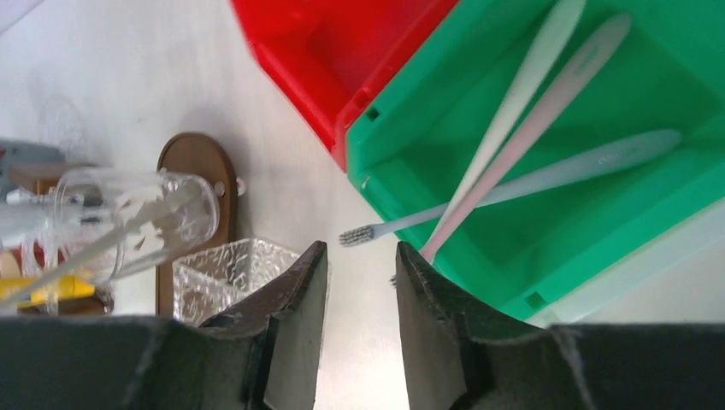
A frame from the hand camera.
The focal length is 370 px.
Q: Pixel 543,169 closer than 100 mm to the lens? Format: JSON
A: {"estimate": false}
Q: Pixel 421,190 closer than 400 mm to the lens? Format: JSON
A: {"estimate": true}
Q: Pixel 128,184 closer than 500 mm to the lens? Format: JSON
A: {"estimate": true}
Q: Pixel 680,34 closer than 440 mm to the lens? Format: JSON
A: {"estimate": true}
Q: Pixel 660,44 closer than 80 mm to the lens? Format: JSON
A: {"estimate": false}
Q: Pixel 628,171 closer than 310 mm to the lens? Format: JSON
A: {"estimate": true}
